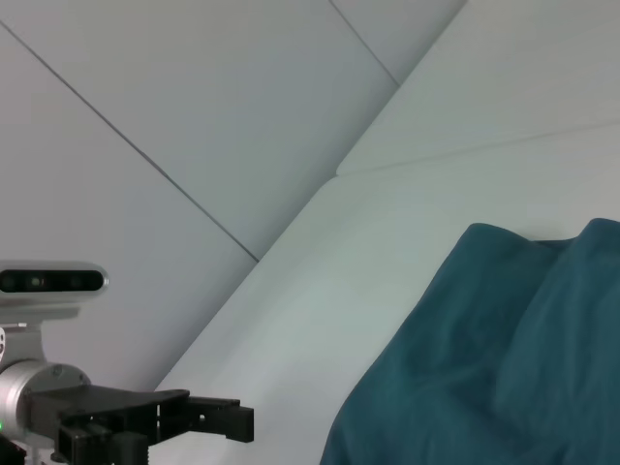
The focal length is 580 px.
the spot at (x=148, y=312) range from camera (cm) = 83.0
the spot at (x=242, y=218) camera range (cm) = 90.0
depth to the spot at (x=77, y=58) (cm) = 77.6
depth reading for the spot at (x=228, y=286) (cm) = 88.3
the spot at (x=152, y=336) range from camera (cm) = 83.4
the spot at (x=145, y=294) camera depth (cm) = 82.9
the spot at (x=290, y=101) distance to camera (cm) = 92.0
d(the spot at (x=228, y=286), the spot at (x=290, y=101)) (cm) = 30.4
